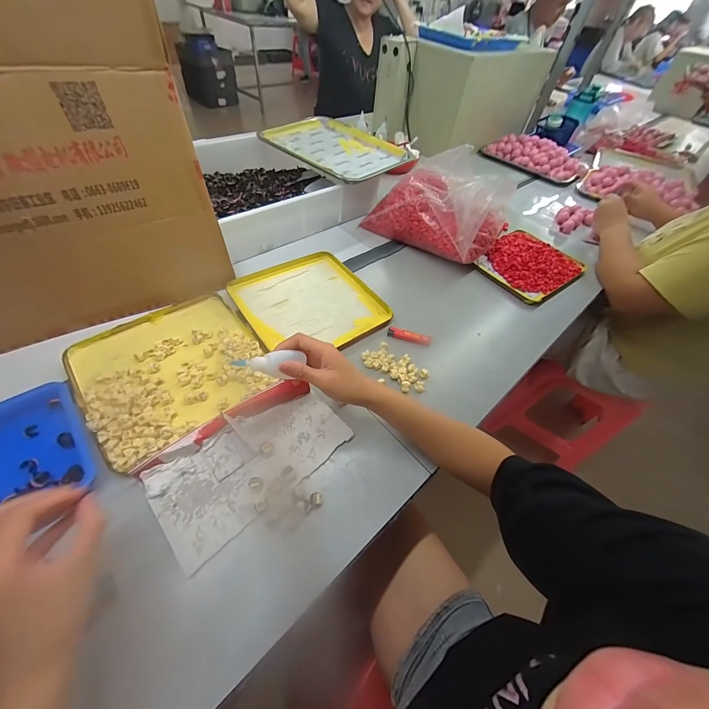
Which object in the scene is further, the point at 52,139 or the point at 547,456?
the point at 547,456

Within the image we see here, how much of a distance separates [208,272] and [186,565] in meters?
0.448

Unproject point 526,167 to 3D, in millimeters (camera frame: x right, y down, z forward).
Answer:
(599, -652, 1051)

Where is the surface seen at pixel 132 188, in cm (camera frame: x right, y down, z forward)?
(-31.8, -23.8, 43.3)

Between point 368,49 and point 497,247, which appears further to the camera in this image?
point 368,49

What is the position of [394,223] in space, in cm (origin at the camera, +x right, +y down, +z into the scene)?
(9.3, -30.2, 69.8)

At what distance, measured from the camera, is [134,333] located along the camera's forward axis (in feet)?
1.597

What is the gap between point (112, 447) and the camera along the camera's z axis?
1.224ft

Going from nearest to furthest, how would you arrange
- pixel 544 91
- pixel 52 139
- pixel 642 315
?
pixel 52 139, pixel 642 315, pixel 544 91

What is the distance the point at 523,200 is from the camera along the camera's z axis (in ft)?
3.484

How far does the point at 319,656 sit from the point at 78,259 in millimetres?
700

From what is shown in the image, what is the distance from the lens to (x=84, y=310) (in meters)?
0.482

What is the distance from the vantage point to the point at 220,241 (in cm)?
54.1

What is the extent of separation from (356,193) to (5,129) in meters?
0.574

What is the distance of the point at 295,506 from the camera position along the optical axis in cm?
35.6

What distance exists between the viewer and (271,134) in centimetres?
78.0

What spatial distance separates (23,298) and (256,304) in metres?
0.318

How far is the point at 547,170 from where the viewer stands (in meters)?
1.009

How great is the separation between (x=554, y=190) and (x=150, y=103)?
1162mm

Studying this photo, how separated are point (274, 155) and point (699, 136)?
205.2 cm

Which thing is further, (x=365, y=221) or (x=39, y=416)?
(x=365, y=221)

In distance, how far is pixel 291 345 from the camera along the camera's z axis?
0.371 m

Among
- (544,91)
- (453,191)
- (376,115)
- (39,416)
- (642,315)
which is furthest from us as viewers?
(544,91)
